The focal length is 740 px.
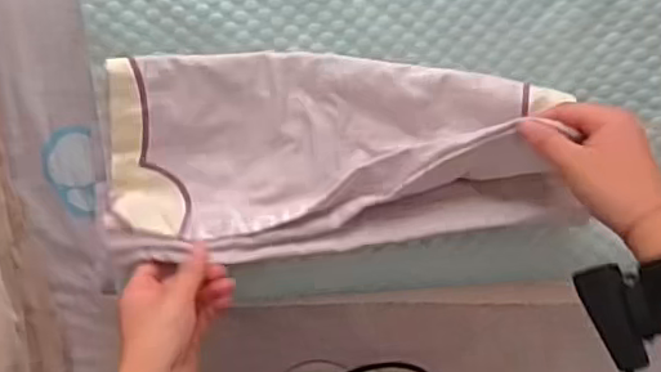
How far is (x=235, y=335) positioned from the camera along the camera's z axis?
28.12 inches

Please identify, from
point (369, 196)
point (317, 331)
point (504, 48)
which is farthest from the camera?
point (317, 331)

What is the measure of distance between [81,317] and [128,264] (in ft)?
0.519

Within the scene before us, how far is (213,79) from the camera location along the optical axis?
617 millimetres

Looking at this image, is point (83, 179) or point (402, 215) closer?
point (402, 215)

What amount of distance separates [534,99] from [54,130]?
43.6 cm

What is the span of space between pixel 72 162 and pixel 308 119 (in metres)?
0.239

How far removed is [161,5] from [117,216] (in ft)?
0.592

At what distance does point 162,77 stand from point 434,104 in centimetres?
22.9

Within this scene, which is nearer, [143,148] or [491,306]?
[143,148]

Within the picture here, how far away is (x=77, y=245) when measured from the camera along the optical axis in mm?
717

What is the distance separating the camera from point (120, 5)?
610 millimetres

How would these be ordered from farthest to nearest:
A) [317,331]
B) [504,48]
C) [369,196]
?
[317,331] → [504,48] → [369,196]

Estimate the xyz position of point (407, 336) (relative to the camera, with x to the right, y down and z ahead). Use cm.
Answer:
(7.9, 15.4, 76.2)

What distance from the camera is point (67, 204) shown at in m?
0.706

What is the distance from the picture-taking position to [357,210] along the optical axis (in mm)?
585

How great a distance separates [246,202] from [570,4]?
0.326 meters

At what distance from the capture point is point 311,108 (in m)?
0.626

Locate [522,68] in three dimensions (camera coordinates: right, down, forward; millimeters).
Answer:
(170, -104, 650)

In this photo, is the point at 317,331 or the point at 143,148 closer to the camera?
the point at 143,148

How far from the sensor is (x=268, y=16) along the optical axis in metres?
0.632

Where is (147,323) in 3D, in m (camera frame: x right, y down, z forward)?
(-0.133, 0.100, 0.541)

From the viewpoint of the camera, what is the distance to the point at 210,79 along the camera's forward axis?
0.617 metres
